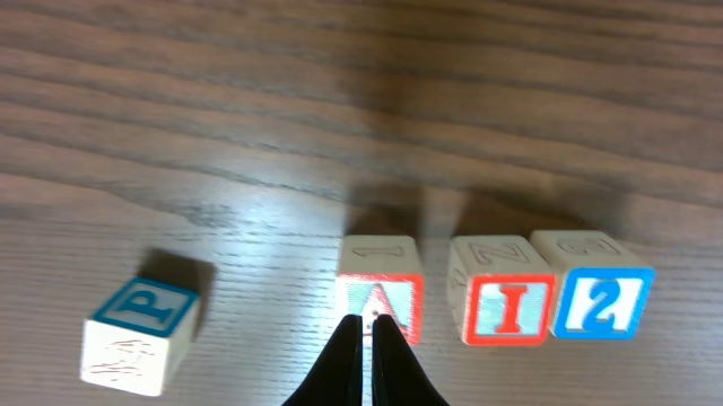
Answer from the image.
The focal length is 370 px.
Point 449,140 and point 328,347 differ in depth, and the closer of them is point 328,347.
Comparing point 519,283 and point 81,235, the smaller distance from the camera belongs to point 519,283.
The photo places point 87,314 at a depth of one hundred sixty-four millimetres.
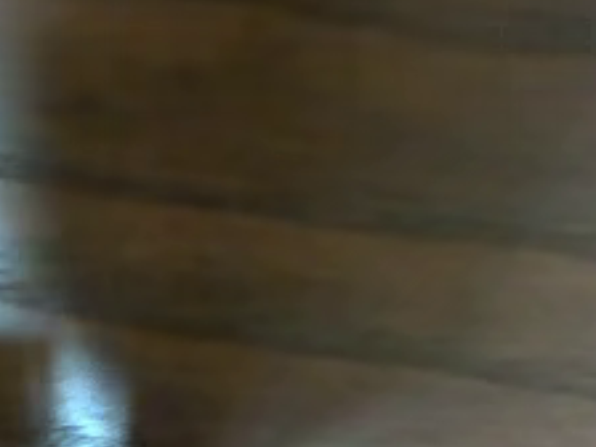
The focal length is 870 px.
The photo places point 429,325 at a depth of eighty-eight millimetres.
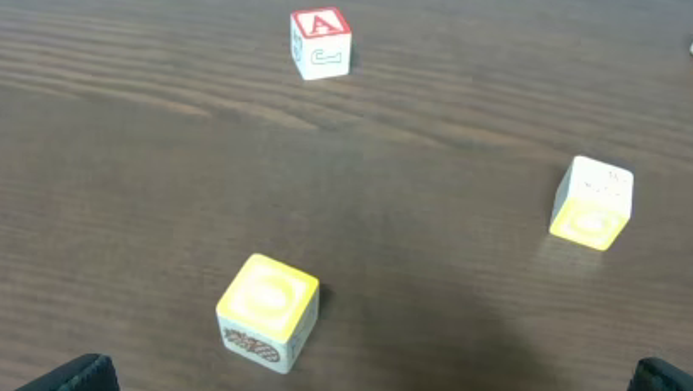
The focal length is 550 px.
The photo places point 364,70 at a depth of three hundred fifty-four millimetres.
